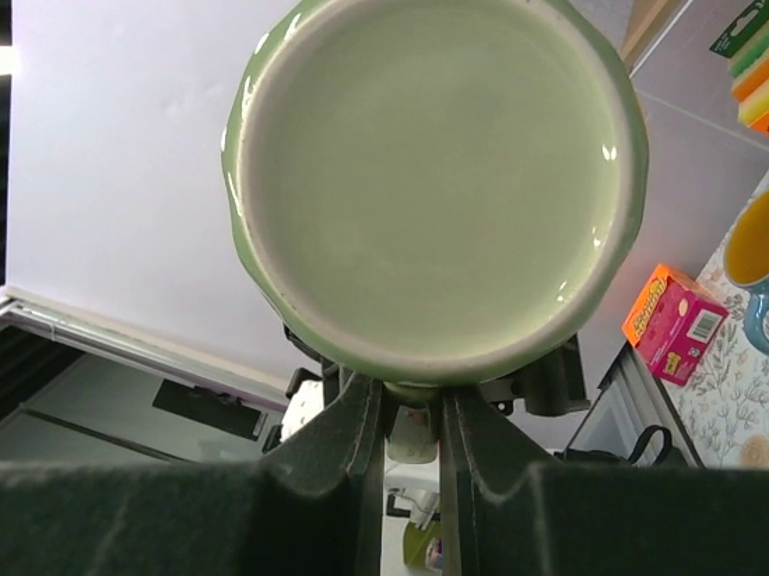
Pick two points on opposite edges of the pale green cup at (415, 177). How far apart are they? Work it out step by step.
Actual size ~ 7.5 cm
Edges: (235, 240), (634, 102)
Size in the image = sqrt((634 - 235)**2 + (240 - 102)**2) = 422 px
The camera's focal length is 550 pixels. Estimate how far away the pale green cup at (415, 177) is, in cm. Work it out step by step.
Depth = focal length * actual size / size in the image = 550 * 7.5 / 422 = 9.8 cm
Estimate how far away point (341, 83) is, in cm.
9.3
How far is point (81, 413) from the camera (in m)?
3.350
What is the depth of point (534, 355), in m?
0.105
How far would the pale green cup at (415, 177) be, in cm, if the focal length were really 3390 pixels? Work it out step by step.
Depth = focal length * actual size / size in the image = 3390 * 7.5 / 422 = 60.2 cm
